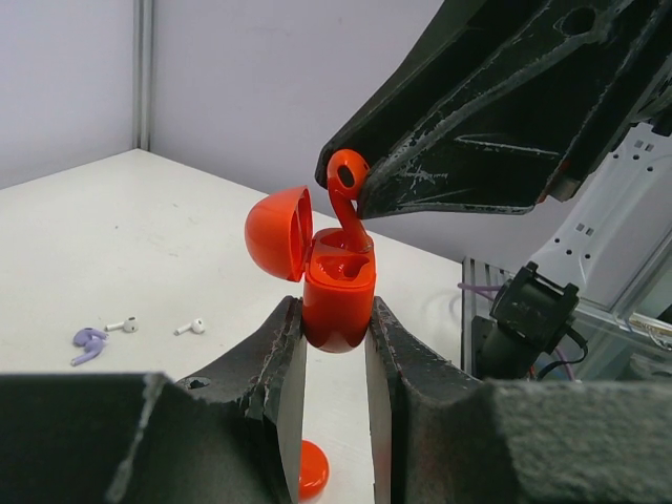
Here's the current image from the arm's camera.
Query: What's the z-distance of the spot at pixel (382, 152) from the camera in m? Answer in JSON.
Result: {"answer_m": 0.134}
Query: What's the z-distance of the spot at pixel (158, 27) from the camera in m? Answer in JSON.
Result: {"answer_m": 0.782}
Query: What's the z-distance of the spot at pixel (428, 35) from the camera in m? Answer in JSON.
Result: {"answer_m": 0.134}
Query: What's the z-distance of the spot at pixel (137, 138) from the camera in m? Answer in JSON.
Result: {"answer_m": 0.875}
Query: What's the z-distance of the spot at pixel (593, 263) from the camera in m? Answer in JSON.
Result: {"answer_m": 0.446}
